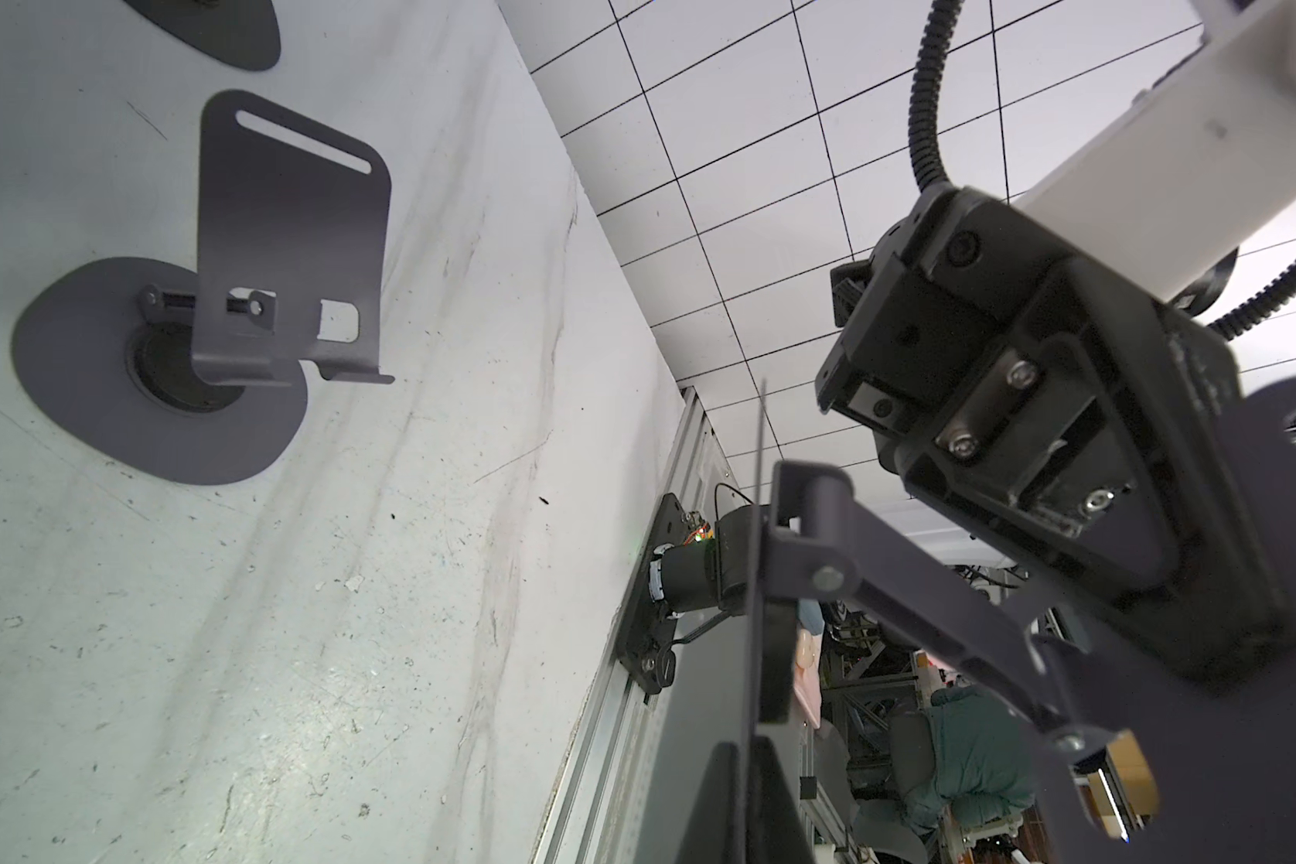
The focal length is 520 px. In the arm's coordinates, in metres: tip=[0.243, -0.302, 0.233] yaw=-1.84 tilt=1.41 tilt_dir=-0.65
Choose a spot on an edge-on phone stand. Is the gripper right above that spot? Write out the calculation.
Edge-on phone stand: pixel (157, 356)
Spot straight below the gripper: (722, 761)
Error right in the picture ≈ -0.065 m
Error up in the picture ≈ 0.137 m
Picture right, in the arm's axes = (cos(yaw), sin(yaw)) = (cos(-1.84), sin(-1.84)) = (-0.266, -0.964)
Picture up, in the arm's axes = (-sin(yaw), cos(yaw)) = (0.964, -0.266)
Move = error right × picture right + error up × picture up = -0.065 × (-0.266, -0.964) + 0.137 × (0.964, -0.266) = (0.149, 0.026) m
New position = tip + move = (0.243, -0.302) + (0.149, 0.026) = (0.392, -0.276) m
Distance to move = √(0.149² + 0.026²) = 0.151 m
Lined up (within 0.02 m)? 0.151 ≥ 0.02, so no
